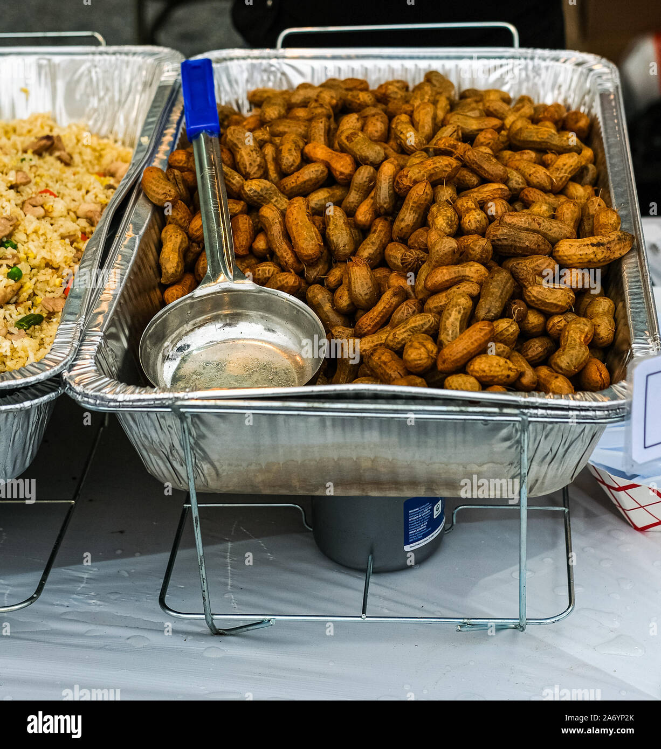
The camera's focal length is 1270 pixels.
Along its longest axis, the blue plastic handle grip measures 5 centimeters.
The metal ladle measures 10 centimeters across.
Going straight from the pile of peanuts @ 416,231 to the metal wire frame @ 363,616 covers 25 centimeters.
The estimated width of the blue plastic handle grip is 2 centimeters.
